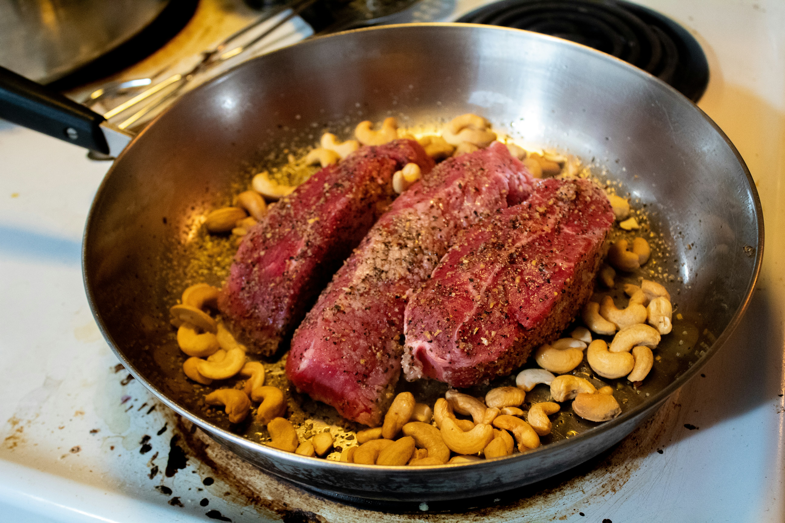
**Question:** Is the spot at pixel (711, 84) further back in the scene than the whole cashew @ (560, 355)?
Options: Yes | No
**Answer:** Yes

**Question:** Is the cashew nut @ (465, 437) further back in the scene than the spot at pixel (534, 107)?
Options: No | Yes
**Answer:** No

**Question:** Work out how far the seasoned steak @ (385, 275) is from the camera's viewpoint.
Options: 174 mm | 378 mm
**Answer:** 378 mm

